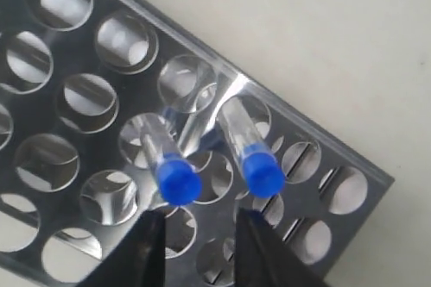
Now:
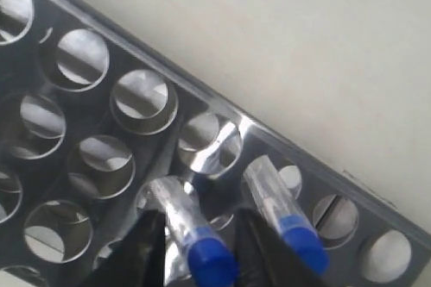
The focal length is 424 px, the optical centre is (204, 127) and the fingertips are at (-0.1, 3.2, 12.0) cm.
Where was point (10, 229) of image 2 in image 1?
[1, 159]
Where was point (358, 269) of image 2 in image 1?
[320, 202]
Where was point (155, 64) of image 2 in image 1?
[137, 7]
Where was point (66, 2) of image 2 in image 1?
out of view
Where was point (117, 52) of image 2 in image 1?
out of view
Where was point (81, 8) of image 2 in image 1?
out of view
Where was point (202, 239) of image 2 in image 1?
[171, 161]
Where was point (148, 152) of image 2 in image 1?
[131, 90]
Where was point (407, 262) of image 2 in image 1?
[363, 197]
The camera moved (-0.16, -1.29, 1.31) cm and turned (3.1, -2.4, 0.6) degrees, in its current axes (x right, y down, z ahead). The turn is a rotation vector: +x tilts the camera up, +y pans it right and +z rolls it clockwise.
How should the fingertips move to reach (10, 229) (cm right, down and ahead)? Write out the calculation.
Same point in image 1: (1, 159)
Lens distortion: small
Without the rotation = (1, 159) rotated by (-3.1, 2.4, -0.6) degrees = (22, 183)
Parallax in y = 183 - 229 = -46 px
Pixels from centre = 183 - 127 = 56 px
Depth = (focal length * move down - pixels from centre * move ahead) / parallax = (424 * (-1.29) - 56 * 1.31) / (-46) = (-546.96 - 73.36) / (-46) = -620.32 / (-46) = 13.5 cm
Right of the camera = (x - centre x) * depth / focal length = (10 - 204) * 13.5 / 424 = -6.2 cm
Down from the camera = (y - centre y) * depth / focal length = (229 - 127) * 13.5 / 424 = 3.2 cm
Offset = (right, down, depth) - fingertips = (-6.2, 3.2, 13.5) - (-0.1, 3.2, 12.0) = (-6.1, 0.0, 1.5) cm
Between the fingers? no
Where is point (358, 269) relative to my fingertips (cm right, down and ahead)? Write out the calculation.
Same point in image 1: (320, 202)
Lens distortion: small
Without the rotation = (320, 202) rotated by (-3.1, 2.4, -0.6) degrees = (342, 226)
Parallax in y = 226 - 269 = -43 px
Pixels from centre = 226 - 127 = 99 px
Depth = (focal length * move down - pixels from centre * move ahead) / parallax = (424 * (-1.29) - 99 * 1.31) / (-43) = (-546.96 - 129.69) / (-43) = -676.65 / (-43) = 15.7 cm
Right of the camera = (x - centre x) * depth / focal length = (358 - 204) * 15.7 / 424 = 5.7 cm
Down from the camera = (y - centre y) * depth / focal length = (269 - 127) * 15.7 / 424 = 5.3 cm
Offset = (right, down, depth) - fingertips = (5.7, 5.3, 15.7) - (-0.1, 3.2, 12.0) = (5.8, 2.1, 3.7) cm
Between the fingers? no
